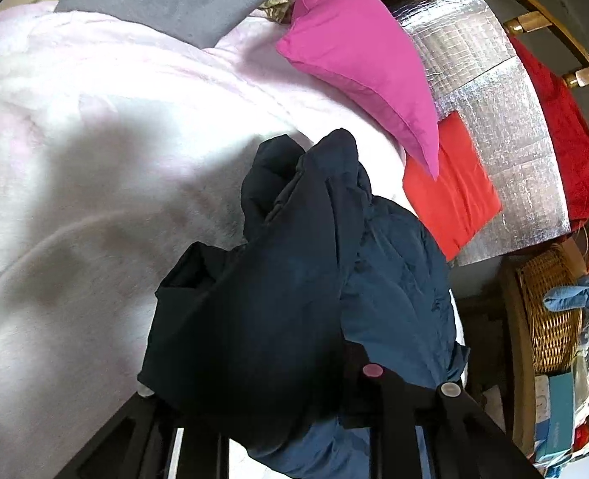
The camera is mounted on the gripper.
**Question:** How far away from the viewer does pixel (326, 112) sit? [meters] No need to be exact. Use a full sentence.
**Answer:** Measured from the camera, pixel (326, 112) is 0.39 meters away.

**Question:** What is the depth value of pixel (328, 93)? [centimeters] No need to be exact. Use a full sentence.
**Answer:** Looking through the camera, pixel (328, 93) is about 39 centimeters away.

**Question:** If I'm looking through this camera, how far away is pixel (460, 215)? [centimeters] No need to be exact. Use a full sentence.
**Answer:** Pixel (460, 215) is at a depth of 74 centimeters.

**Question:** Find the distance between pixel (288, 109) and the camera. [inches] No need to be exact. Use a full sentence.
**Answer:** The range from the camera to pixel (288, 109) is 14 inches.

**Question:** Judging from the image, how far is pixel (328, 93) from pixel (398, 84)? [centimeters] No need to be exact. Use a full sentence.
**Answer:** A string stretched from pixel (328, 93) to pixel (398, 84) would measure 13 centimeters.

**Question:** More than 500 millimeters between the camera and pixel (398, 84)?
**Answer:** no

